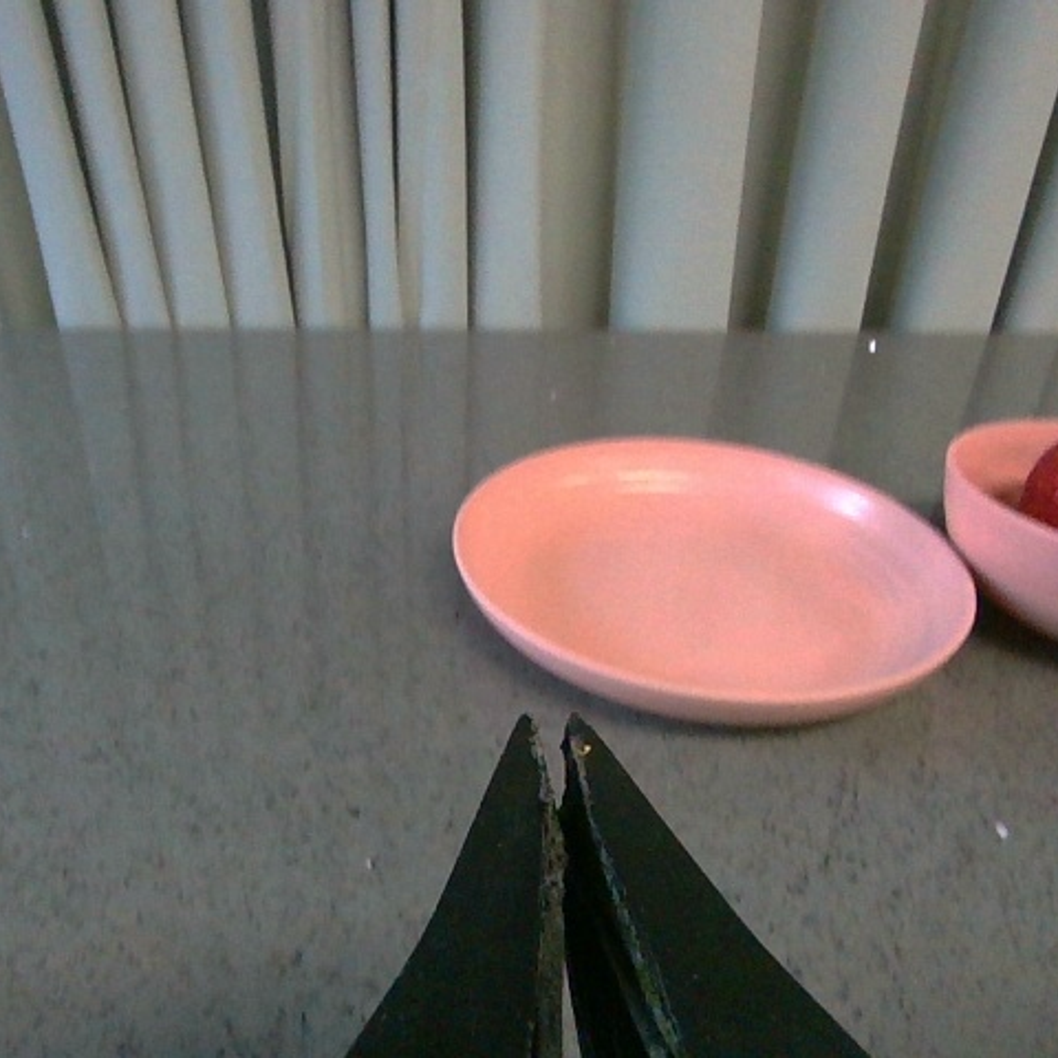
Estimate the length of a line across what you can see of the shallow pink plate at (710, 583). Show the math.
Real size ~ 18.2 cm
Opposite edges: (454, 545), (971, 619)
Apparent size = sqrt((971 - 454)**2 + (619 - 545)**2) = 522 px
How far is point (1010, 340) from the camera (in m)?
0.690
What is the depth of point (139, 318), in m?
0.702
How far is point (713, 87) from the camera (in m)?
0.609
